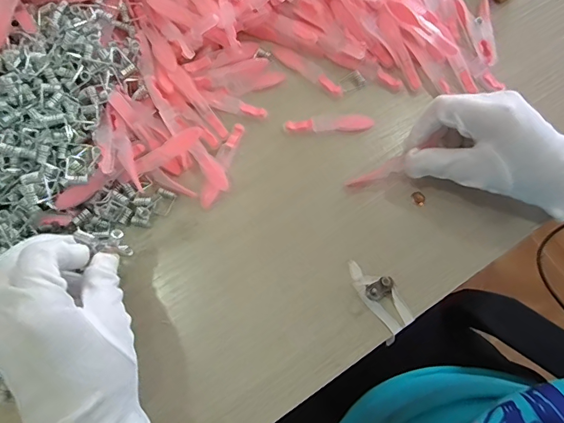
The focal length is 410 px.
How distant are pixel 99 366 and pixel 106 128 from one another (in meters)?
0.177

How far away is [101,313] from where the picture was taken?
252 millimetres

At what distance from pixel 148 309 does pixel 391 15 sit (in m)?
0.322

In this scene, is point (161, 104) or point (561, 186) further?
point (161, 104)

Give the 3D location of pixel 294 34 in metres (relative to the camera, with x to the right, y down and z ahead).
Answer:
(0.012, -0.158, 0.364)

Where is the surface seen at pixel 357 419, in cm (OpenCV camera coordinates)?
(7.6, 20.7, 40.5)

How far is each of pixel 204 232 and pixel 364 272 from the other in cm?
13.2

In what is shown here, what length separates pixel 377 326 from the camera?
308 millimetres

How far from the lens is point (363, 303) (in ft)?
1.028

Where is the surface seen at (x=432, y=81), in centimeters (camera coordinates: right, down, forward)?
(13.3, -11.5, 35.7)

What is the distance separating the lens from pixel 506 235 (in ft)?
1.065

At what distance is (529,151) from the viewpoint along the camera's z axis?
27.3 centimetres

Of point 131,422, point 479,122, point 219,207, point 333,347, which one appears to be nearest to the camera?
point 131,422

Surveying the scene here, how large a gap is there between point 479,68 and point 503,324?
0.258 meters

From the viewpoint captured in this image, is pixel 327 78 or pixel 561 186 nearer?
pixel 561 186

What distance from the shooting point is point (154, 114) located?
0.333 meters

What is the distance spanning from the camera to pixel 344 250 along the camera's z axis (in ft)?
1.064

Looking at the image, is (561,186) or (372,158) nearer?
(561,186)

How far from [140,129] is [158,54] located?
0.219ft

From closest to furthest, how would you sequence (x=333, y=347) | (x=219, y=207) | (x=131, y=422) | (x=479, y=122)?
(x=131, y=422), (x=479, y=122), (x=333, y=347), (x=219, y=207)

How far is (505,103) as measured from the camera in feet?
0.893

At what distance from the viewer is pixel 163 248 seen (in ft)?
1.083

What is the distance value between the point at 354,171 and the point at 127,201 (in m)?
0.186
